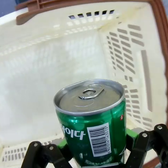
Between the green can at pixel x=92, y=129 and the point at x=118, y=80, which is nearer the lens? The green can at pixel x=92, y=129.
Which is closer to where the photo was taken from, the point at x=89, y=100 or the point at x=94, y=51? The point at x=89, y=100.
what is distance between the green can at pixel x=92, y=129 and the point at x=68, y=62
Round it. 23 centimeters.
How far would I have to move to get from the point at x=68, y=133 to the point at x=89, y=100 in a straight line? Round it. 3 centimeters.
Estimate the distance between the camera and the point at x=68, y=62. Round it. 29 centimeters.
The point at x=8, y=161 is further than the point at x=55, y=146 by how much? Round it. 14 centimeters.
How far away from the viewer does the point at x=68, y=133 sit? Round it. 9 centimeters.
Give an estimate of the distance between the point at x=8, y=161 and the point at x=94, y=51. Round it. 35 centimeters.
